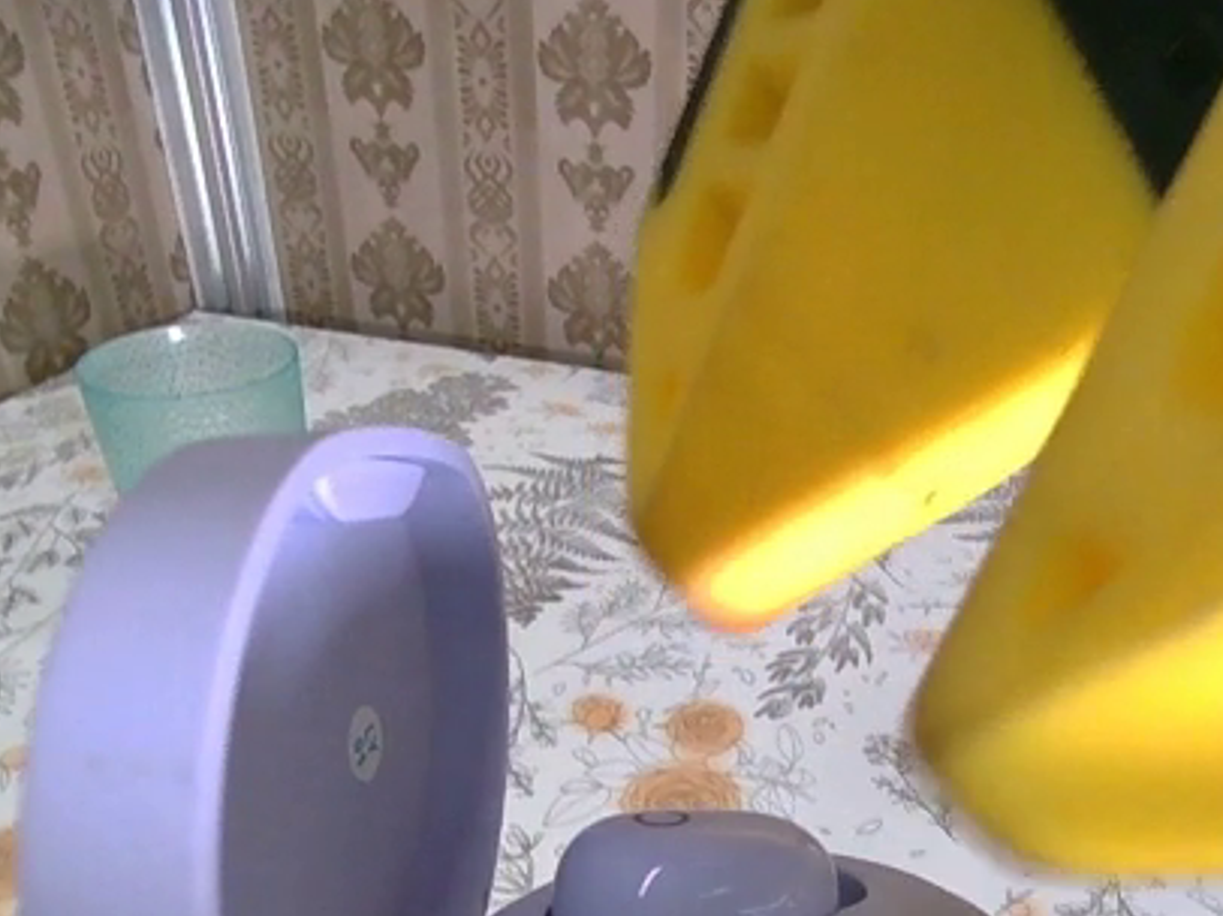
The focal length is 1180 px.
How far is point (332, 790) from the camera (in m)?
0.076
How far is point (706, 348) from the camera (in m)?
0.092
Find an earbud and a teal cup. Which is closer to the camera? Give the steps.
Earbud: pixel (661, 890), depth ≈ 8.0 cm
Teal cup: pixel (164, 390), depth ≈ 44.1 cm
Comparison: 8.0 < 44.1
Closer to the camera: earbud
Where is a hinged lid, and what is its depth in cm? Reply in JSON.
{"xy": [272, 745], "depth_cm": 6.7}
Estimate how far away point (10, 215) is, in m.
0.634
